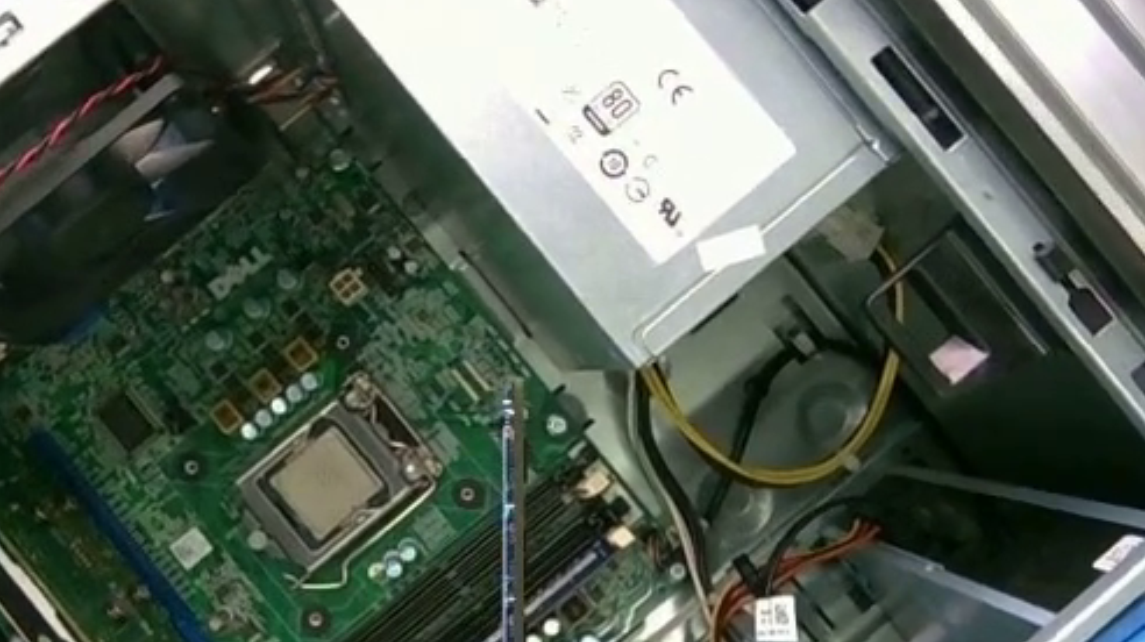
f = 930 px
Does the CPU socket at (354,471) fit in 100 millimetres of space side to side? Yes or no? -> yes
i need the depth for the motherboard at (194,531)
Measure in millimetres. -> 350 millimetres
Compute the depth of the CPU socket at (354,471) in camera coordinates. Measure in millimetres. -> 347 millimetres
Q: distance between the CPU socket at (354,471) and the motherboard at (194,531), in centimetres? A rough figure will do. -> 7 centimetres
